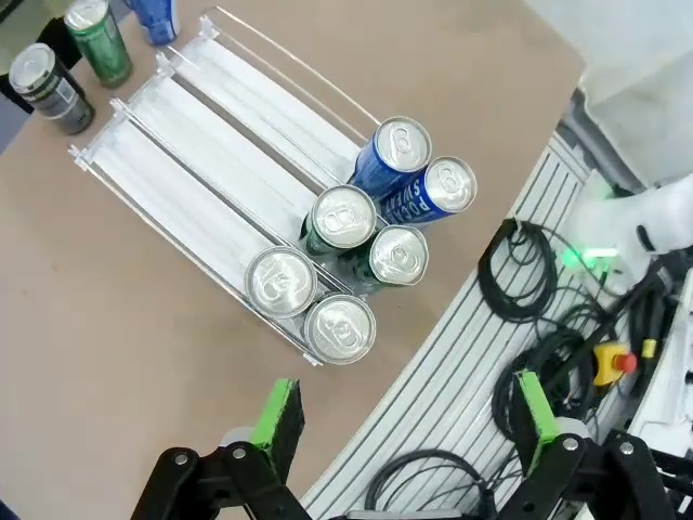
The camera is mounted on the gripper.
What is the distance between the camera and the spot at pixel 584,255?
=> 67.0 centimeters
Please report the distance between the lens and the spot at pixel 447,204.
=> 32.7 centimeters
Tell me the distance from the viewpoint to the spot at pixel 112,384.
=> 38.7 centimeters
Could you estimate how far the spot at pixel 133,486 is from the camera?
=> 38.1 centimeters
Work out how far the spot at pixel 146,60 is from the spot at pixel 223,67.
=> 11.2 centimeters
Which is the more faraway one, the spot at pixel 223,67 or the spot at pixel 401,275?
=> The spot at pixel 223,67
